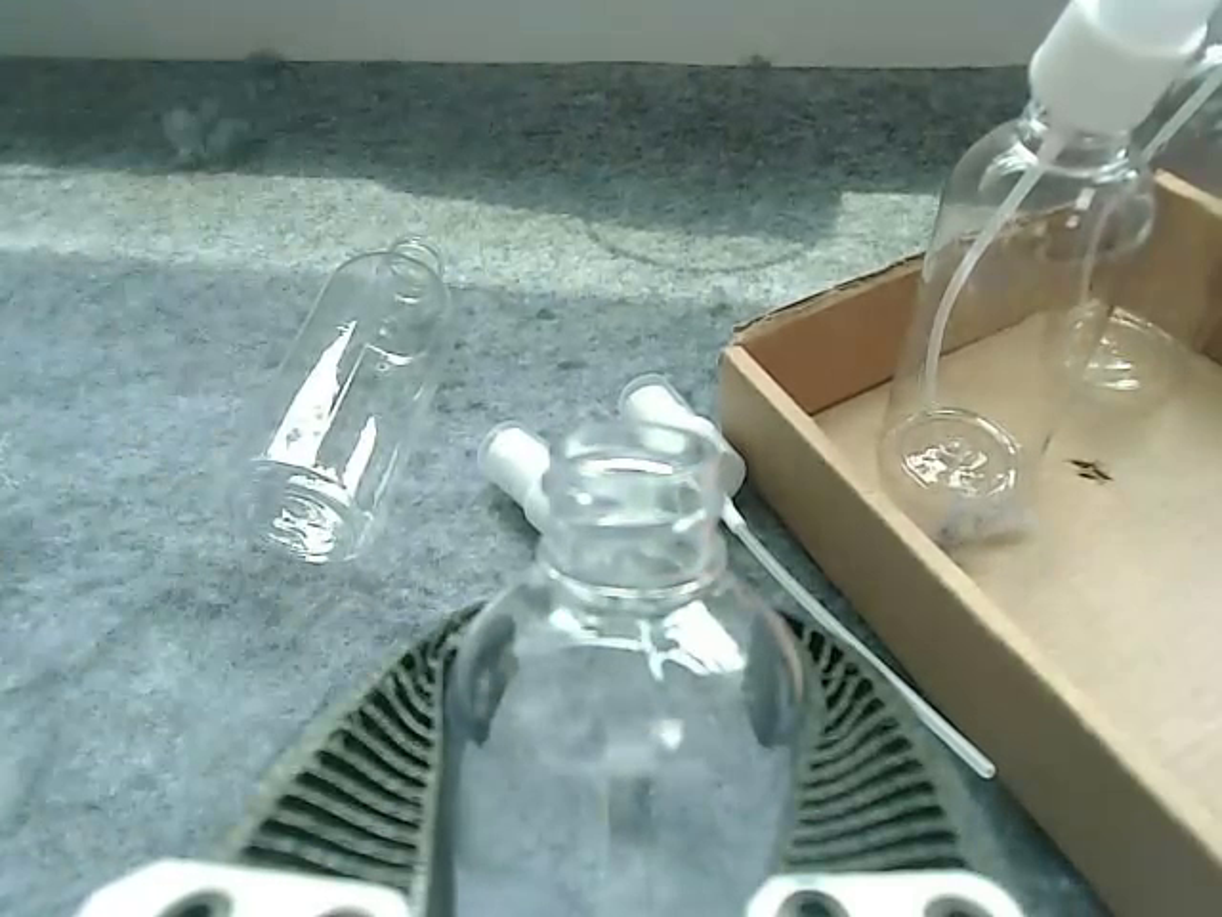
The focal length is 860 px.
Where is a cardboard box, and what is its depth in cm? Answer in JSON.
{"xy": [1066, 644], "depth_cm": 20.3}
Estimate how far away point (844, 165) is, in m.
0.342
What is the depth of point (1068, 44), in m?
0.148
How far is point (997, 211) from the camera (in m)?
0.174
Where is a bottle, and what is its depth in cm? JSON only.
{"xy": [1051, 199], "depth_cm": 17.0}
